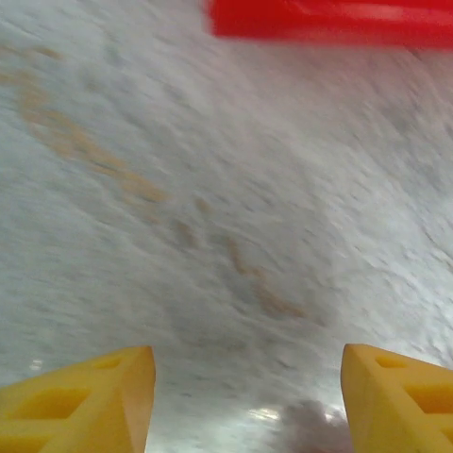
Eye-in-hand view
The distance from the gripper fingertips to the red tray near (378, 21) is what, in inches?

The distance separating the red tray near (378, 21) from the fingertips is 3.4 in.

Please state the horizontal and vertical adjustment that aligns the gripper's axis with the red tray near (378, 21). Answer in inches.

In the tool frame, pointing the fingers straight at the red tray near (378, 21) calls for a shift of 1.1 in right and 3.1 in up.

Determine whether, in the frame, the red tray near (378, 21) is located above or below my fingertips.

In the frame, the red tray near (378, 21) is above the fingertips.

